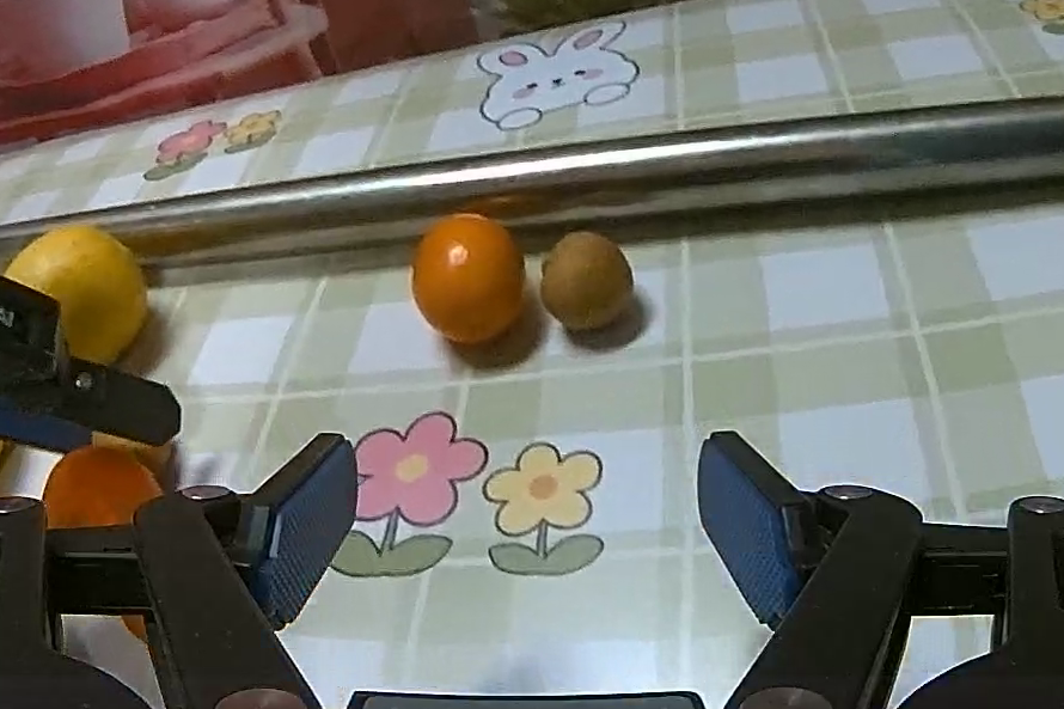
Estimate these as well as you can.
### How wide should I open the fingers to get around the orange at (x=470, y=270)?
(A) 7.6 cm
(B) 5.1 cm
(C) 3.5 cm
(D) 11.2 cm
C

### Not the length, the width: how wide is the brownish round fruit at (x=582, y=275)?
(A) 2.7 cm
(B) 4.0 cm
A

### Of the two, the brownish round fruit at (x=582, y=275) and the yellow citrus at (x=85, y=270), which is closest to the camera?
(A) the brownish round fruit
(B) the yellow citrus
A

